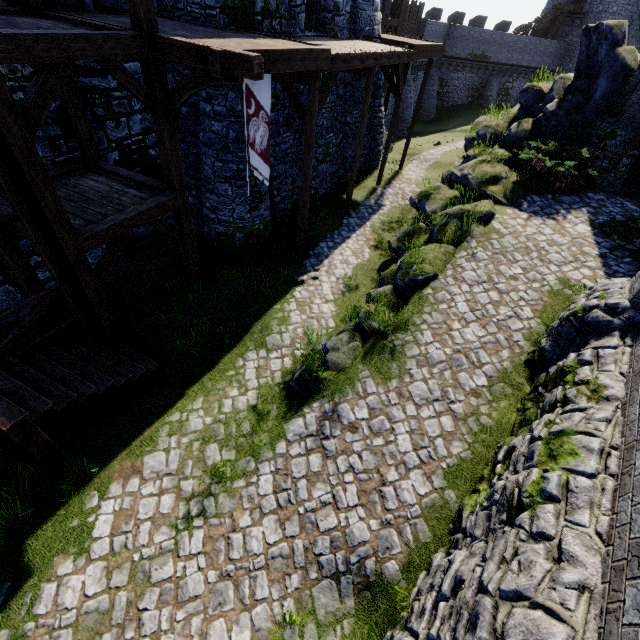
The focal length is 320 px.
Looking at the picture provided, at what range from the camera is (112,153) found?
9.87 meters

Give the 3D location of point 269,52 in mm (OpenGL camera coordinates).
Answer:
(-1037, 5492, -6570)

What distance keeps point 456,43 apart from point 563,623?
156 ft

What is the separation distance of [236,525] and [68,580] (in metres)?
2.55

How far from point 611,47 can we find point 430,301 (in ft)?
43.5

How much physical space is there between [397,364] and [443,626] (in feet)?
14.8

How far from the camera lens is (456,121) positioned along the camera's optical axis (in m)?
35.4

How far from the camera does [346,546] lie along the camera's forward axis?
5473mm

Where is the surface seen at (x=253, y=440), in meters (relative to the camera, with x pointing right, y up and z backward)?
(-1.41, -2.55, -6.77)

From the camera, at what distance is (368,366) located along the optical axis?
24.5ft

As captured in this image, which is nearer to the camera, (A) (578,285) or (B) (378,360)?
(B) (378,360)

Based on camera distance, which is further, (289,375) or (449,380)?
(289,375)

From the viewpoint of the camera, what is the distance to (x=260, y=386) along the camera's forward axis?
784cm

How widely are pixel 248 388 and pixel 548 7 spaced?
196 ft

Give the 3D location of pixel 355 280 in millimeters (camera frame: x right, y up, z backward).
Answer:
(1243, 1383, -11203)

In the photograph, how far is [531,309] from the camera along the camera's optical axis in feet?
27.4

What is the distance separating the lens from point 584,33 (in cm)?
1280

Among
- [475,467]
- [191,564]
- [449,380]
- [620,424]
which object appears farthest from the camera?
[449,380]

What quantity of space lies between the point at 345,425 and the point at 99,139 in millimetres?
10595

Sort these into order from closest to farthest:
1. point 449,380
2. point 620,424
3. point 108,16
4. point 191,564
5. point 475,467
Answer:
point 620,424, point 191,564, point 475,467, point 449,380, point 108,16

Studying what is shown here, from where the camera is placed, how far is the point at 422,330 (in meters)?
8.01

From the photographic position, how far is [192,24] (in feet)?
28.8

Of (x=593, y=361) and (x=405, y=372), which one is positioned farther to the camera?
(x=405, y=372)
